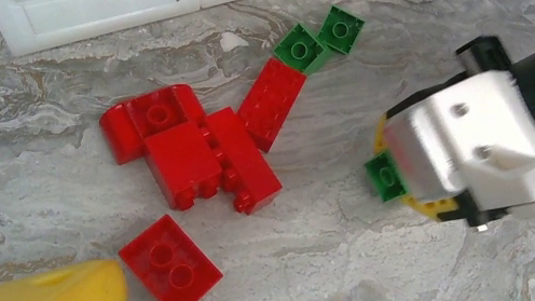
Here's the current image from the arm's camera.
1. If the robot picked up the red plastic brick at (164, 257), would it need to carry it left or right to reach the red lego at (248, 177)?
Right.
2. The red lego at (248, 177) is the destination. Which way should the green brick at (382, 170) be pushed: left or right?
Left.
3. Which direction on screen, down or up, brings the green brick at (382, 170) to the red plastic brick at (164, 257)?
Down.
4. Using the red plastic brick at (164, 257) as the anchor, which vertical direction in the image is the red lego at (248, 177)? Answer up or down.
Up.
